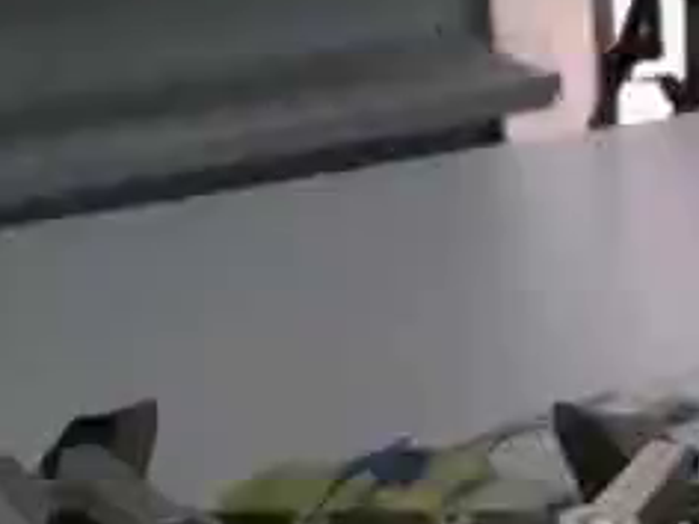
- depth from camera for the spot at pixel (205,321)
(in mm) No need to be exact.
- 466 mm.
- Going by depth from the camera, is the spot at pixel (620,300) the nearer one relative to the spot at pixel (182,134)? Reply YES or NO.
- YES
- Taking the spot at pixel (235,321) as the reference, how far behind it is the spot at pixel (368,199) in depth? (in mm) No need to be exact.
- Estimated 143 mm.
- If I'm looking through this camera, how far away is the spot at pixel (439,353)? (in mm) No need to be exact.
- Roughly 408 mm.
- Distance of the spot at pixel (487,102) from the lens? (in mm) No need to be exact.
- The spot at pixel (487,102) sits about 1110 mm away.
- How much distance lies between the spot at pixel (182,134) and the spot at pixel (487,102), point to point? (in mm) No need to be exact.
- 350 mm
